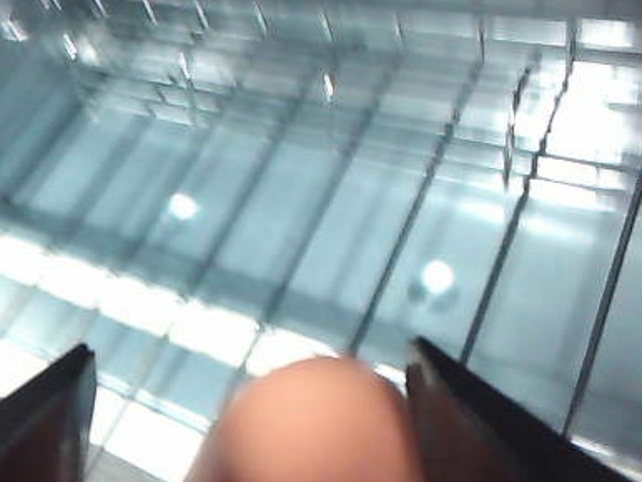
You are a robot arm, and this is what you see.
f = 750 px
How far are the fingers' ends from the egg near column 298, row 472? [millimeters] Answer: 19
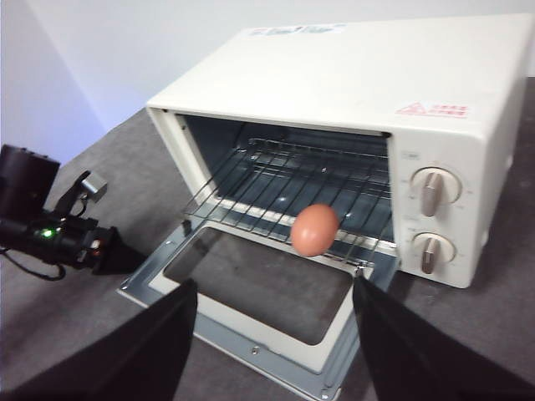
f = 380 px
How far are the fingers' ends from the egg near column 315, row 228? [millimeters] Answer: 265
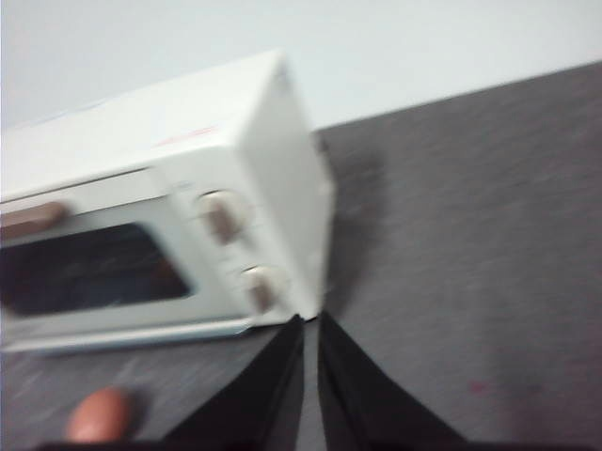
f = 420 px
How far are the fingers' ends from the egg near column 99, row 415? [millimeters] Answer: 312
